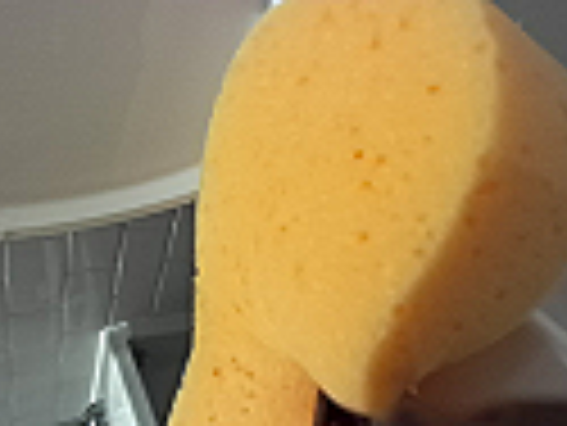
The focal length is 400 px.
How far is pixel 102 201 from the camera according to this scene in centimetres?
22.8

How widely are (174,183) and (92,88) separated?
67 millimetres

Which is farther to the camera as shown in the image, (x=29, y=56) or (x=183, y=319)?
(x=183, y=319)

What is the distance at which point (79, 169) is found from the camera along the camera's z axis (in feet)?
0.727

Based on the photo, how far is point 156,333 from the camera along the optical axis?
0.776 m

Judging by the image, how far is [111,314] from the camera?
72.9 centimetres

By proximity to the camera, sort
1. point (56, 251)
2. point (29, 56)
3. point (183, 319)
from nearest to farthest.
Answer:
point (29, 56) → point (56, 251) → point (183, 319)

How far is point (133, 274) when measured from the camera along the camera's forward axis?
0.695m

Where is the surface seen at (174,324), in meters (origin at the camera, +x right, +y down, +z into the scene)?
(-0.223, 0.228, 0.810)

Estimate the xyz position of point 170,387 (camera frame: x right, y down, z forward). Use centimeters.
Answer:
(-23.8, 36.8, 82.8)

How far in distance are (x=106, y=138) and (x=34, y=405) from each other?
79.7 cm

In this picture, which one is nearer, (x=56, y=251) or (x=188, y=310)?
(x=56, y=251)

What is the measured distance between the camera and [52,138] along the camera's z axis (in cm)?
20.9

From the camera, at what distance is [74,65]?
19.8cm

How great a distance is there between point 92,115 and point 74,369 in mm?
729

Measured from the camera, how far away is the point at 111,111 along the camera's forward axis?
0.214 m

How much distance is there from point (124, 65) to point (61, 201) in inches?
3.32
